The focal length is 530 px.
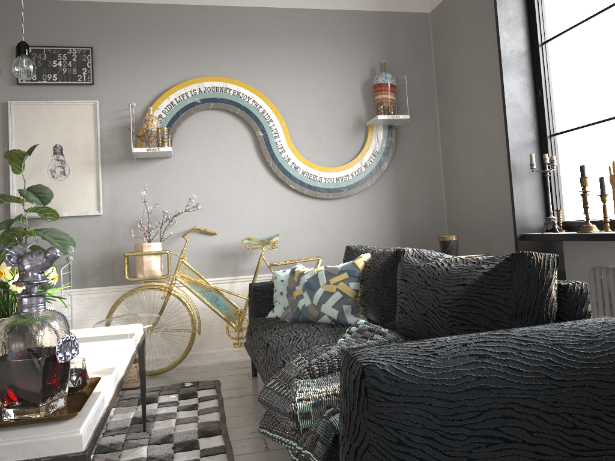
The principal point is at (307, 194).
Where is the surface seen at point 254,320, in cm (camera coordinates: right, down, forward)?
(-31, 74, 312)

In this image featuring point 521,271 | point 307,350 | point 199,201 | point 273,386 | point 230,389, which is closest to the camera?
point 521,271

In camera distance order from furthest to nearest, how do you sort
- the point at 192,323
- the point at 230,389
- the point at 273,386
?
the point at 192,323
the point at 230,389
the point at 273,386

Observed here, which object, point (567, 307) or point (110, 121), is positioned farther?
point (110, 121)

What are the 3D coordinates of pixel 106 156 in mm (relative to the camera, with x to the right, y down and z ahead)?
(-1413, -266, 3737)

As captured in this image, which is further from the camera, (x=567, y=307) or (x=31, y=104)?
(x=31, y=104)

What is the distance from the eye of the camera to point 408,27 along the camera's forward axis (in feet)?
14.2

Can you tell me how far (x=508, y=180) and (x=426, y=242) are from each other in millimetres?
988

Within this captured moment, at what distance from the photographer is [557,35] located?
3.23 m

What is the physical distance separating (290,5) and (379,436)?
139 inches

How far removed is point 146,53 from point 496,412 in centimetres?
342

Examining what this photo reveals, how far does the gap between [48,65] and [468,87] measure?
2960 millimetres

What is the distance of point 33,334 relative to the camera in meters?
1.18

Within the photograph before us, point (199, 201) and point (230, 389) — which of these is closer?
point (230, 389)

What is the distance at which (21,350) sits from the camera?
3.83 ft

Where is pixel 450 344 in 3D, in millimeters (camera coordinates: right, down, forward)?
(364, 381, 1349)

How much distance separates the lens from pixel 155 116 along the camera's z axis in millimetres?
3795

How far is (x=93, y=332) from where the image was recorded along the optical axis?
90.9 inches

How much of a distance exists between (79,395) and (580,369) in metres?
1.27

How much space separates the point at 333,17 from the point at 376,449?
3.56 m

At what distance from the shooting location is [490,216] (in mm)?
3621

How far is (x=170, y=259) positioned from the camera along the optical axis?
3.63 m

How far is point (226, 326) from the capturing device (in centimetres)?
366
